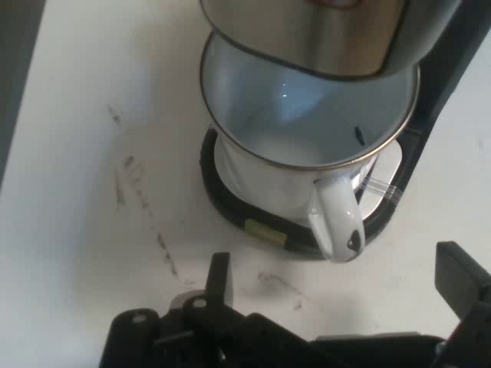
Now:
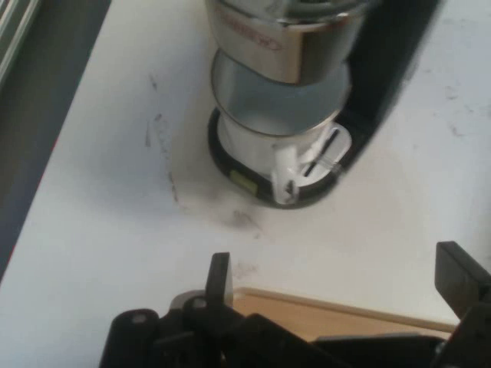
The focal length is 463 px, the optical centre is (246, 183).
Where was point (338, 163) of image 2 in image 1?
[391, 185]
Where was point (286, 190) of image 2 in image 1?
[349, 246]
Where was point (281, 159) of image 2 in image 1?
[334, 200]
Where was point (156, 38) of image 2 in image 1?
[109, 57]
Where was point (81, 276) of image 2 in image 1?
out of view
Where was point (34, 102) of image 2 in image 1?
out of view
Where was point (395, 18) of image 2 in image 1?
out of view
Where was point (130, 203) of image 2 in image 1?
[109, 290]
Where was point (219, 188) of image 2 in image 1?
[231, 245]
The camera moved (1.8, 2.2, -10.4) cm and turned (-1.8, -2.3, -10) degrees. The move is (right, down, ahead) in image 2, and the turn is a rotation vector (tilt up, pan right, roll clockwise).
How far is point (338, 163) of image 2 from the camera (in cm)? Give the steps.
Match in image 1: (391, 185)
Lens distortion: small
Corrected for the turn = (391, 185) rotated by (1.8, 2.3, 10) degrees = (410, 198)
Disparity in x = 410 − 338 = 72 px
Pixels from centre = 410 − 246 = 164 px
Depth = (focal length × move right − pixels from centre × move ahead) ÷ disparity = (463 × 1.8 − 164 × (-10.4)) ÷ 72 = (833.4 − (-1705.6)) ÷ 72 = 2539 ÷ 72 = 35.3 cm
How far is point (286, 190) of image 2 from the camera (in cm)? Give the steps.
Match in image 1: (349, 246)
Lens distortion: small
Corrected for the turn = (349, 246) rotated by (1.8, 2.3, 10) degrees = (357, 250)
Disparity in x = 357 − 286 = 71 px
Pixels from centre = 357 − 246 = 111 px
Depth = (focal length × move right − pixels from centre × move ahead) ÷ disparity = (463 × 1.8 − 111 × (-10.4)) ÷ 71 = (833.4 − (-1154.4)) ÷ 71 = 1987.8 ÷ 71 = 28.0 cm
